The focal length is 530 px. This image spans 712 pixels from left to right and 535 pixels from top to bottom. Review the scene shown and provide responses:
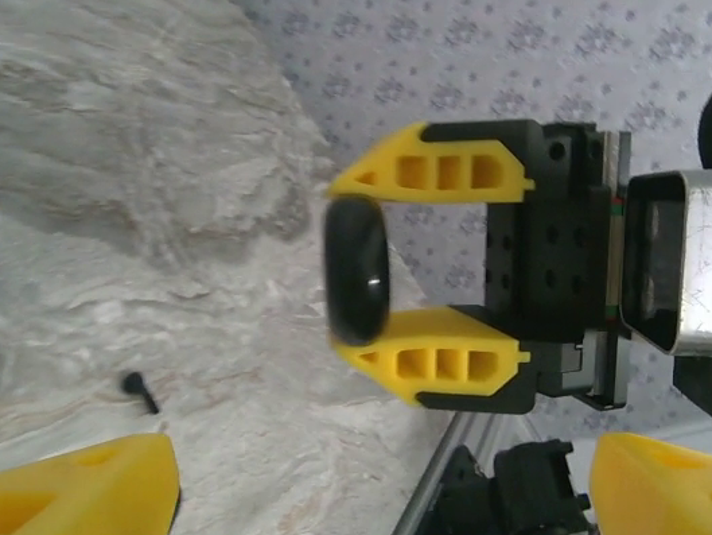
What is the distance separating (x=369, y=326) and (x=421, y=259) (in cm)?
64.1

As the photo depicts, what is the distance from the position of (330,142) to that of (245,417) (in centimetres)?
50.7

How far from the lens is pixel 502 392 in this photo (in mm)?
168

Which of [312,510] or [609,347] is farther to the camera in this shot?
[312,510]

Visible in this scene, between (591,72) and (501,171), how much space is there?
58.4cm

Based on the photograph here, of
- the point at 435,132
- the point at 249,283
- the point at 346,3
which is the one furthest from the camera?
the point at 346,3

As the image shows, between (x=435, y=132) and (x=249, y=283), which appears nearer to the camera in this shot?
(x=435, y=132)

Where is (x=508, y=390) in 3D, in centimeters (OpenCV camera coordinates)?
(4.9, 3.9, 16.8)

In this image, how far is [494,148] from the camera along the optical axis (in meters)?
0.157

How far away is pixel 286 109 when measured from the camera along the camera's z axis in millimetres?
710

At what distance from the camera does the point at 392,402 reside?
1.903 ft

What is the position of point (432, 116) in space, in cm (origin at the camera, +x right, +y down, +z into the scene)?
(10.8, -21.2, 73.9)

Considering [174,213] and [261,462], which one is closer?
[261,462]

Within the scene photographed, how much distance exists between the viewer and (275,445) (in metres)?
0.428

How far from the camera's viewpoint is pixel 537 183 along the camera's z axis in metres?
0.157

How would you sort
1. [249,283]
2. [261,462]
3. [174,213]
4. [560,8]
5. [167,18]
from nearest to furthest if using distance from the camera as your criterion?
[261,462] < [174,213] < [249,283] < [167,18] < [560,8]

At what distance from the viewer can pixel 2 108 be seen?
1.257ft

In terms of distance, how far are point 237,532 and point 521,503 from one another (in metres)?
0.240

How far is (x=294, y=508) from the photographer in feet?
1.354

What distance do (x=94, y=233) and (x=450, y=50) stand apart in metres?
0.524

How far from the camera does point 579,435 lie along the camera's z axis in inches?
29.60

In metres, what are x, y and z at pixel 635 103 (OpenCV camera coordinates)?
(0.342, -0.200, 0.631)

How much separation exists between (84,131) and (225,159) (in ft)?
0.501
